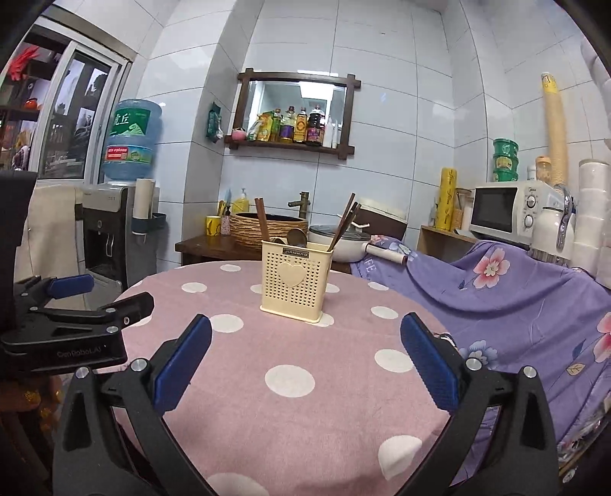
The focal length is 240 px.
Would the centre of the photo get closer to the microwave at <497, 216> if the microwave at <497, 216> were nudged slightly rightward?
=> No.
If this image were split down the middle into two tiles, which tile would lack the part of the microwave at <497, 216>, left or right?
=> Left.
